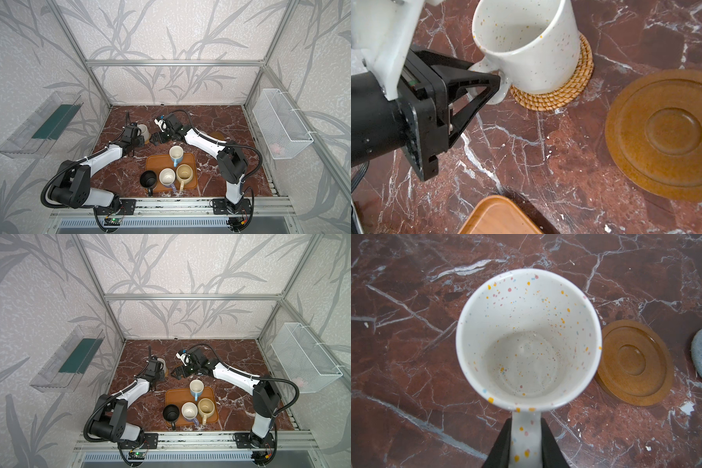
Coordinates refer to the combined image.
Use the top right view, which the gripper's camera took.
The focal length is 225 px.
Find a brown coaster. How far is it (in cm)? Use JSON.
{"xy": [684, 135], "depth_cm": 19.7}
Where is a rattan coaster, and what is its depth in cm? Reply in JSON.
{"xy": [557, 96], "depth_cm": 25.9}
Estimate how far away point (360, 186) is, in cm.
41.0
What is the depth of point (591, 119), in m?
0.24
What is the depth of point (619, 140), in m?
0.22
